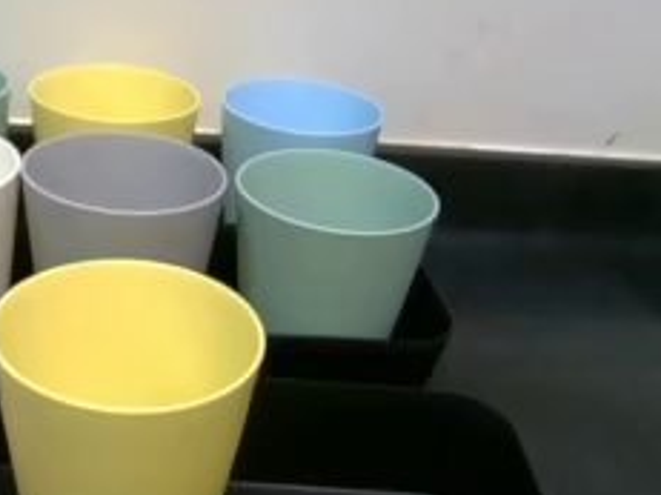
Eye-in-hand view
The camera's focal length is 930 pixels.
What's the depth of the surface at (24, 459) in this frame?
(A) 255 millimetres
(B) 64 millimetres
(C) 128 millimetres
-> A
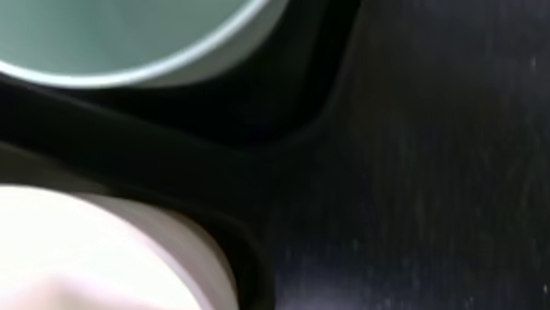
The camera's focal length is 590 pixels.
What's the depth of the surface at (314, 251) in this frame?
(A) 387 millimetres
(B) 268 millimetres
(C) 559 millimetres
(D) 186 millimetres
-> D
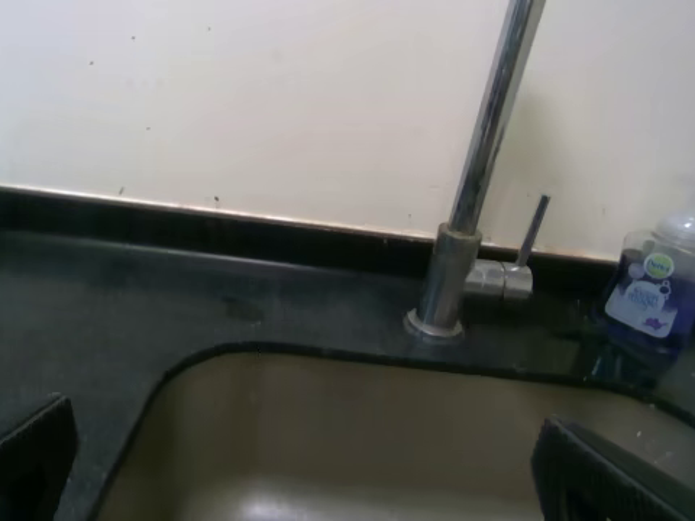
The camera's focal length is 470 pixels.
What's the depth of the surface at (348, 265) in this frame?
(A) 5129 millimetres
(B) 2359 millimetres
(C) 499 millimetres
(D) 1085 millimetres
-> C
